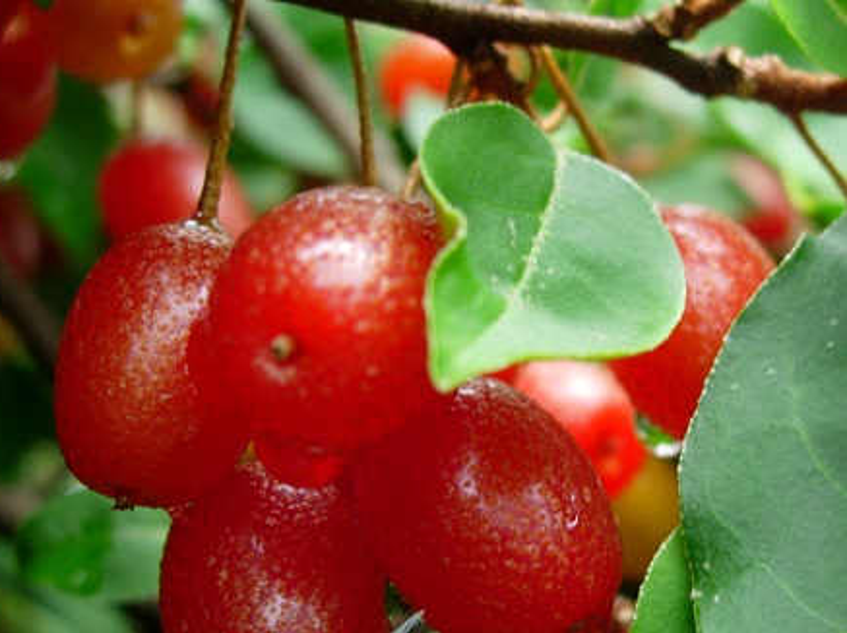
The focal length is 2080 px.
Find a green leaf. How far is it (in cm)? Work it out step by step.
Position in the image: (539, 250)
Edge pixels: (427, 134), (634, 351)
Size in pixels = √((634 − 427)² + (351 − 134)²) = 300 px
Physical size ≈ 1.5 cm
Depth = focal length × physical size ÷ size in pixels = 2080 × 1.5 ÷ 300 = 10.4 cm
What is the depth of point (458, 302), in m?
0.094
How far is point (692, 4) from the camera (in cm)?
12.1
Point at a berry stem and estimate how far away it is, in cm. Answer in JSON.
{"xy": [361, 105], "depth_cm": 12.1}
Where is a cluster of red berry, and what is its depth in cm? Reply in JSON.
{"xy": [326, 469], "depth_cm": 10.1}
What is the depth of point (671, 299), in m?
0.103
